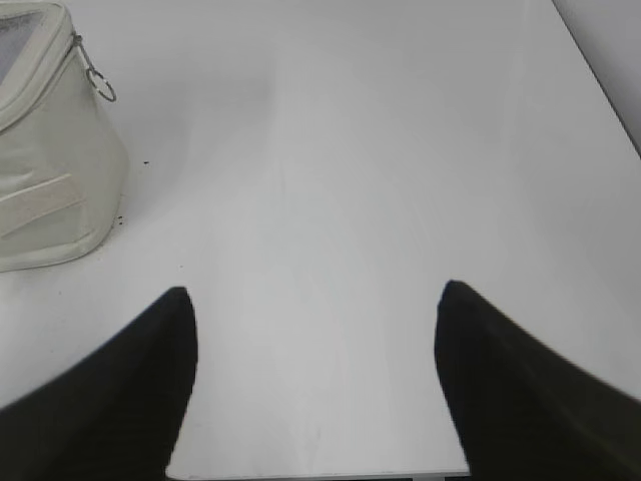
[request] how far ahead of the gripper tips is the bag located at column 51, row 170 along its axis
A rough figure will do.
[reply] 211 millimeters
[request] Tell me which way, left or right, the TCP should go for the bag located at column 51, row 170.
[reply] Left
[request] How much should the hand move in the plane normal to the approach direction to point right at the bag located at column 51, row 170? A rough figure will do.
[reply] Left 168 millimeters, down 29 millimeters
